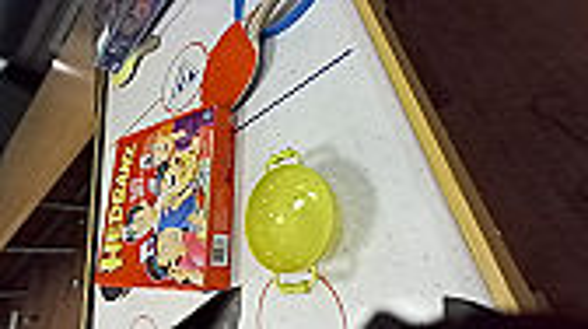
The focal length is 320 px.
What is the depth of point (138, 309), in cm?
54.7
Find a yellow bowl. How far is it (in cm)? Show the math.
Location: (292, 218)
Opposite edges: (266, 268), (317, 176)
Span in the image = √((317 − 266)² + (268 − 176)²) = 105 px
True span ≈ 11.4 cm
Depth = focal length × true span / span in the image = 320 × 11.4 / 105 = 34.7 cm
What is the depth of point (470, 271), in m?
0.26
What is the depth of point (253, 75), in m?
0.47
